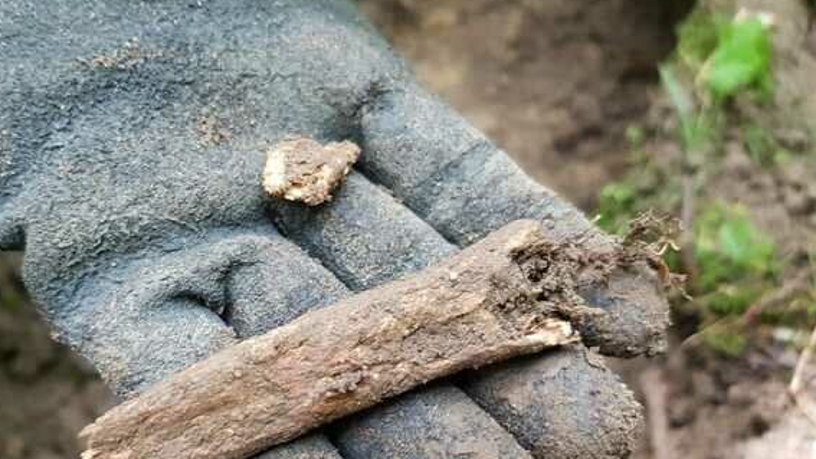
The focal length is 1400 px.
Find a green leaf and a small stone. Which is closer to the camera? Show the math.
Green leaf: at (739, 58), depth ≈ 38.4 cm
Small stone: at (307, 169), depth ≈ 31.6 cm
Comparison: 31.6 < 38.4
Closer to the camera: small stone
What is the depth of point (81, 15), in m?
0.322
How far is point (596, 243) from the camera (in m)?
0.299
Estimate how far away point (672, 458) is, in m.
0.369
